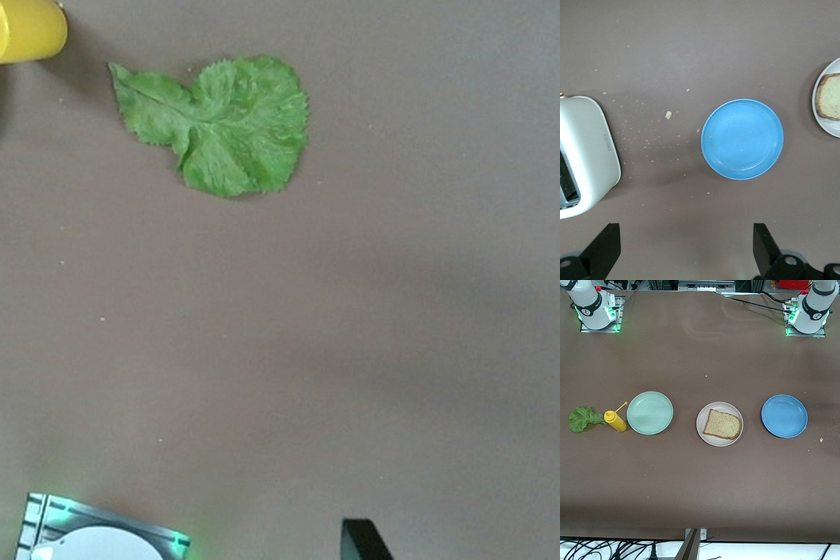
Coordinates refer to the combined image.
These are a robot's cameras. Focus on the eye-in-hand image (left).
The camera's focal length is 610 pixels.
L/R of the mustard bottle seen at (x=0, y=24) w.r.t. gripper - left
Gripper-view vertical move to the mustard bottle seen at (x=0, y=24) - up
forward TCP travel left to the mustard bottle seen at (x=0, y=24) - 22.7 centimeters
